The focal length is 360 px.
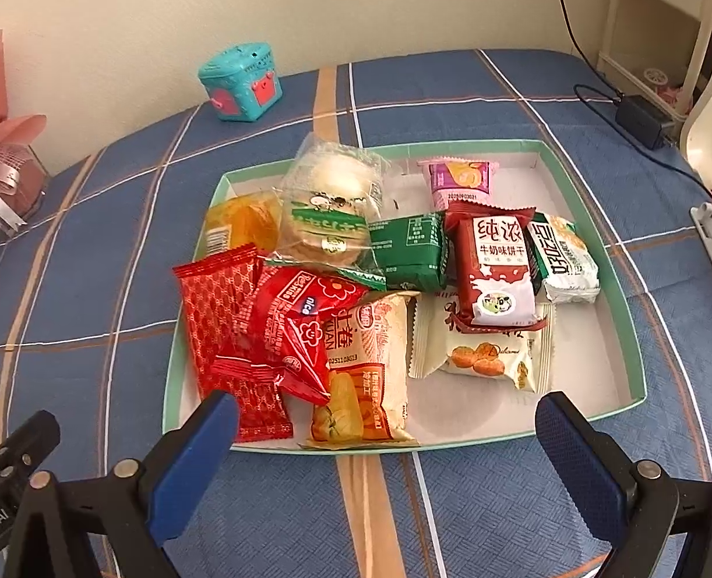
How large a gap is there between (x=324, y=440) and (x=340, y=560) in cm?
7.5

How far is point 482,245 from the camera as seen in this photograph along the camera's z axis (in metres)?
0.19

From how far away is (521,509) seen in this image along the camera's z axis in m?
0.16

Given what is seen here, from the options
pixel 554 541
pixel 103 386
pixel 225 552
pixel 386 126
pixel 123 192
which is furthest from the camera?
pixel 123 192

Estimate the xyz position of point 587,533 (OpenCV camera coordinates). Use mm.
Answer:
(131, 144, 139)

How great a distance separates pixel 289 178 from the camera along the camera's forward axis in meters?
0.26

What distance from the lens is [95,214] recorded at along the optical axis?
375 mm

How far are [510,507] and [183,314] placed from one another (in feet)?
0.80

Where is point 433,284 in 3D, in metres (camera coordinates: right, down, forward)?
(0.045, -0.002, 0.203)

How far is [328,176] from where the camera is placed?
0.24m

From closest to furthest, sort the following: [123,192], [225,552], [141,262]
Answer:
[225,552], [141,262], [123,192]

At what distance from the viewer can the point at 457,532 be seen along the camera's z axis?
15.9 cm

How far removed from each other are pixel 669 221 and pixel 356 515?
0.36 metres

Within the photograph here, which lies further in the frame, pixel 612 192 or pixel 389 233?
pixel 612 192

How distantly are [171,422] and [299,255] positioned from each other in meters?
0.14

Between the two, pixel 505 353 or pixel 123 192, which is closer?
pixel 505 353

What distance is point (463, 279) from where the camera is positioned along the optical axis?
18.9cm

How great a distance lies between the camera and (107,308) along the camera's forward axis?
0.29 meters

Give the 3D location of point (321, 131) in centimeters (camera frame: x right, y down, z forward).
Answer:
(-3.9, -16.5, 35.3)

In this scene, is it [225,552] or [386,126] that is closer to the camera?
[225,552]

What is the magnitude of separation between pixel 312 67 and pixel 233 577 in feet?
2.02

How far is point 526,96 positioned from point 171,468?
0.47 meters

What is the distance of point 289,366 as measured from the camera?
173 millimetres
